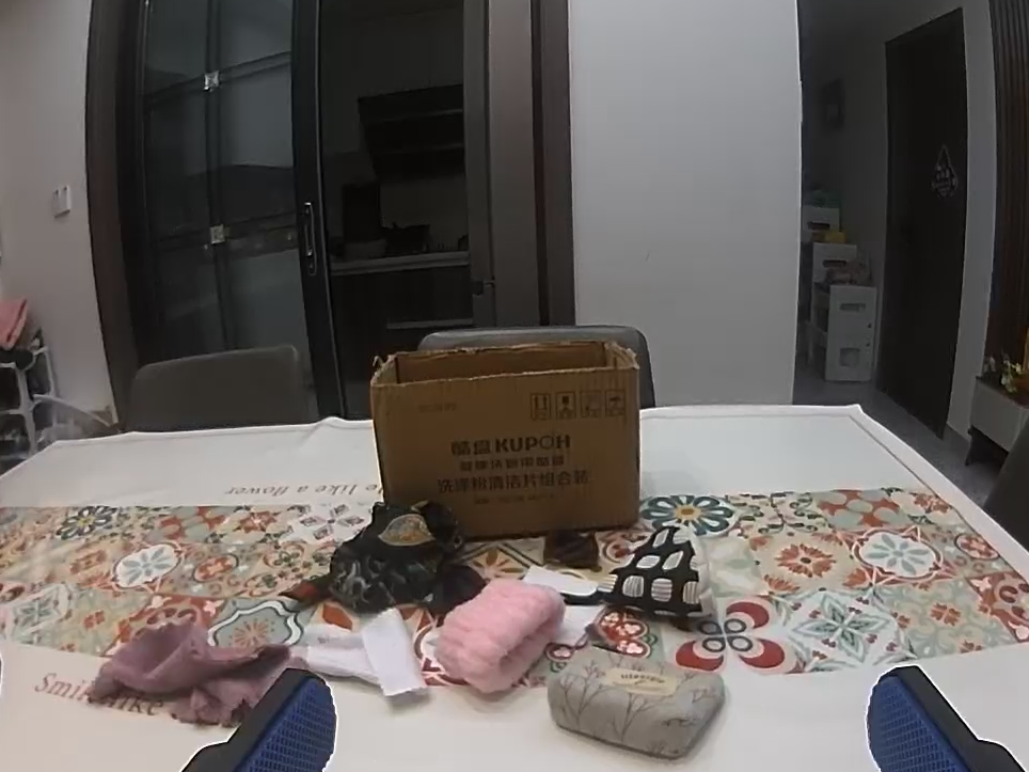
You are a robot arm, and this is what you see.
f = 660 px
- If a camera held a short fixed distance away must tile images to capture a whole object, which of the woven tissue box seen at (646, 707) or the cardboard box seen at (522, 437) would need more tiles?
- The cardboard box.
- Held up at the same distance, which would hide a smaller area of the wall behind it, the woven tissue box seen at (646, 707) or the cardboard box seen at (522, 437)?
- The woven tissue box.
